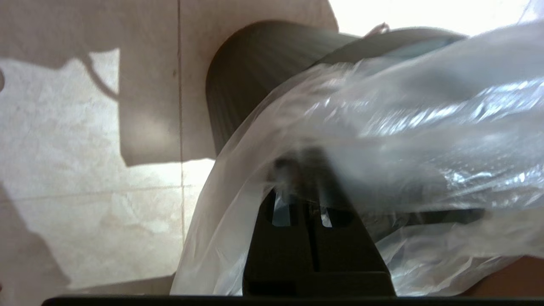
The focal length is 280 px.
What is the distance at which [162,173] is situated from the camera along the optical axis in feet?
1.474

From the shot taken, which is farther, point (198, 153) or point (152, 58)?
point (198, 153)

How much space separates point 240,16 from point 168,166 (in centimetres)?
25.1

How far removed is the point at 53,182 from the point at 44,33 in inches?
8.08

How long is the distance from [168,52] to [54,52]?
0.125 metres

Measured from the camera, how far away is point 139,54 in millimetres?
348

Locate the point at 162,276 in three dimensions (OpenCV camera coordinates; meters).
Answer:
(-0.229, 0.252, 0.575)

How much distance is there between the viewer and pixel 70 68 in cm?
33.0

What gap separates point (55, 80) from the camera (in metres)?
0.331

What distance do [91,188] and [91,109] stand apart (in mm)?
130

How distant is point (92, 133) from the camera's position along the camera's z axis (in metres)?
0.377

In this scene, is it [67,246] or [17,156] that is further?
[67,246]

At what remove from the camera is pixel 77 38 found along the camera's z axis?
317 mm

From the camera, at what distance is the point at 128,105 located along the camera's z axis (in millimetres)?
376

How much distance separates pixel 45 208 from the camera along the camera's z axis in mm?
411

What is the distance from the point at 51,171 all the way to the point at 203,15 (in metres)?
0.301

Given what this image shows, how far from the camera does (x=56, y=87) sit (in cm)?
33.5

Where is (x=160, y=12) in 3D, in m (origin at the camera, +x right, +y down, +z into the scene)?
(-0.135, -0.174, 0.334)

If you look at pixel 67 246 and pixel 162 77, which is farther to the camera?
pixel 67 246

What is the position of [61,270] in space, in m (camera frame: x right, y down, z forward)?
(-0.371, 0.201, 0.482)

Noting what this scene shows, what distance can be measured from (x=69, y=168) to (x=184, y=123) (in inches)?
6.77
